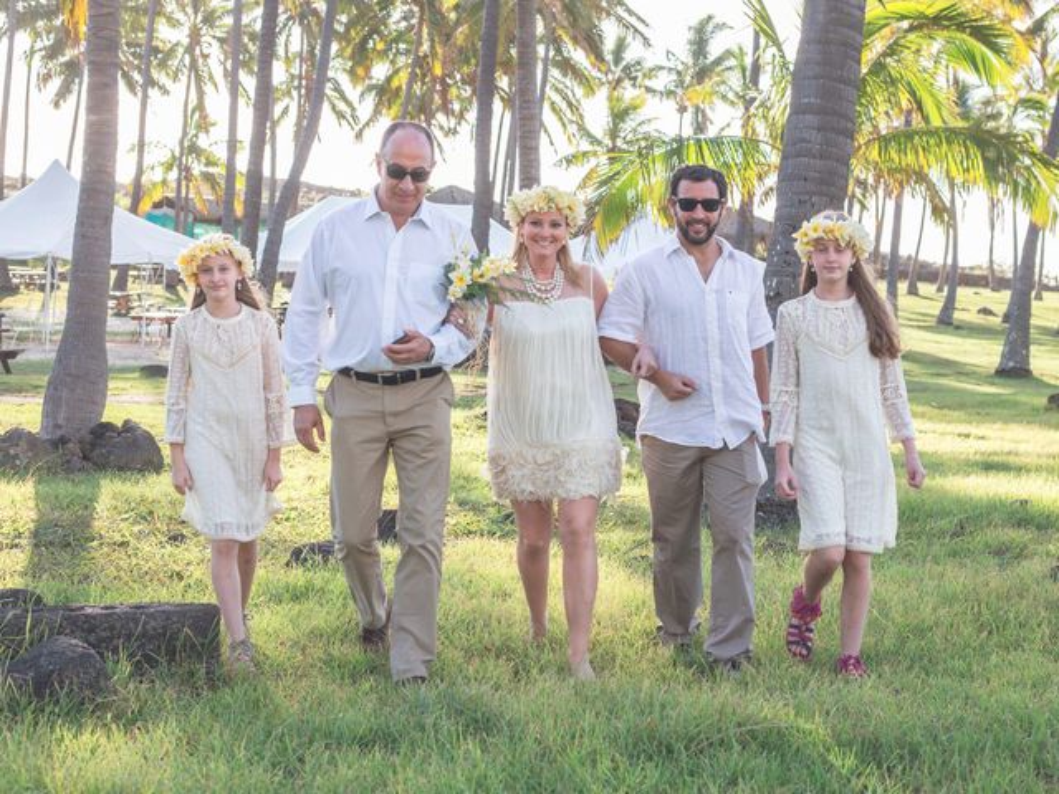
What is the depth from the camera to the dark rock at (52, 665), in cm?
453.5
